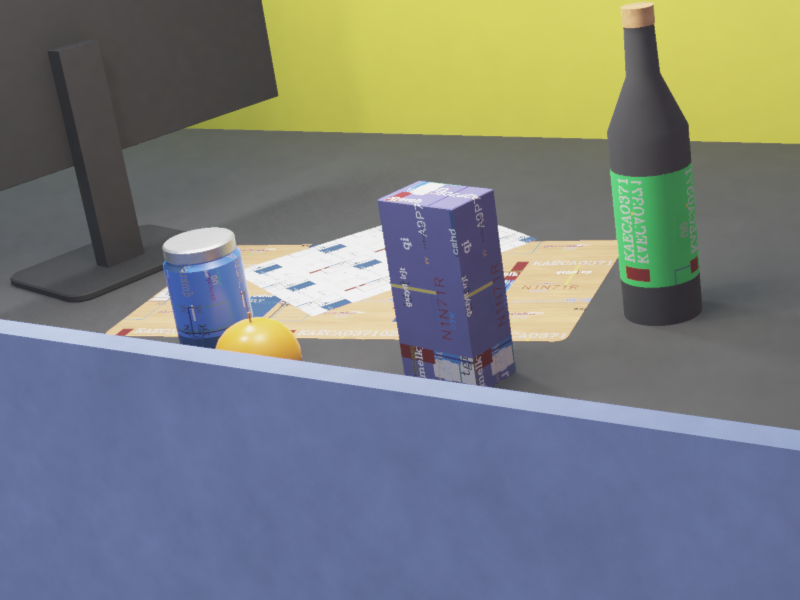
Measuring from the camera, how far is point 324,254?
172.7cm

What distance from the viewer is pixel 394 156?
2.105m

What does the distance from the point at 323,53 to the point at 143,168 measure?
335 millimetres

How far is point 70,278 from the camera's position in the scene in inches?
68.95

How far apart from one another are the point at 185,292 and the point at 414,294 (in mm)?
230

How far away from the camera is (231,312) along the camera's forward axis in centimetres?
138.6

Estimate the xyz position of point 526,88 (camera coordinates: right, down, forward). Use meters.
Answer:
(0.182, -0.304, 2.070)

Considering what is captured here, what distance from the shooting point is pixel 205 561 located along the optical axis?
0.989 m

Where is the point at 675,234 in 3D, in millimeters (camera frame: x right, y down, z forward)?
(258, -61, 1349)

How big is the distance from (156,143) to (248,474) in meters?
1.550

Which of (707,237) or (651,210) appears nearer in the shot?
(651,210)

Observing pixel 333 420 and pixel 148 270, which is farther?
pixel 148 270

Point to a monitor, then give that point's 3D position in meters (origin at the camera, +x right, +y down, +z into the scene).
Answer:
[112, 102], at (-0.353, -0.242, 1.766)

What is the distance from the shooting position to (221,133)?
2.402m

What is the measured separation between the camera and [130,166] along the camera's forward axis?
7.476 feet

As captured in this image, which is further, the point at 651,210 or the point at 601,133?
the point at 601,133

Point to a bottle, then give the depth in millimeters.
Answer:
[652, 185], 1330 millimeters

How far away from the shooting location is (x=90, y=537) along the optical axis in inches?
41.49

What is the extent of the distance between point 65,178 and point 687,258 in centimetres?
121.6
